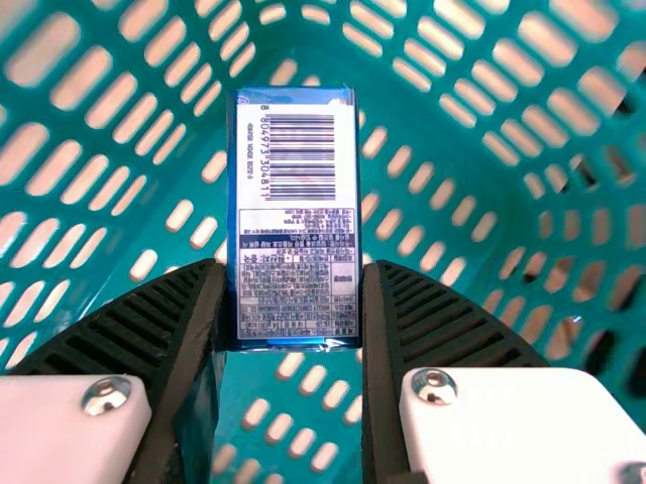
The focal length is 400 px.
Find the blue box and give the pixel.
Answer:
(297,228)

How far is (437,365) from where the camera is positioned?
0.080 m

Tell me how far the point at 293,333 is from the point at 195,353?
3.8cm

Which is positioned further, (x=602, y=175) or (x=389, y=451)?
(x=602, y=175)

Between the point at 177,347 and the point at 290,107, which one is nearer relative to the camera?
the point at 177,347

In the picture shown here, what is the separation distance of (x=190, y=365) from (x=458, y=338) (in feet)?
0.187

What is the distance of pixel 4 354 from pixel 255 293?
16.5 cm

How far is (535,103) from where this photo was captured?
18.9 cm

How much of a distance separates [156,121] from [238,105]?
0.088 meters

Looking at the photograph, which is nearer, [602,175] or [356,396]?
[602,175]

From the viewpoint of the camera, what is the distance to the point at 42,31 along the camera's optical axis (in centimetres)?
11.0

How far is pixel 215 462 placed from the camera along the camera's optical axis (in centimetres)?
24.4

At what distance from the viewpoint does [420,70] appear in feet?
0.717

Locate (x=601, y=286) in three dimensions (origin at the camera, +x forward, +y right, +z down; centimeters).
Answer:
(18.0, 12.8, 2.4)

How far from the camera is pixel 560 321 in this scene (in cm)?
18.8

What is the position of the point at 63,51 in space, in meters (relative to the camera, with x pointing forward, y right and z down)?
(0.119, -0.079, -0.056)

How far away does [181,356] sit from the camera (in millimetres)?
80

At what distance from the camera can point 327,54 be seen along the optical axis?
246 mm
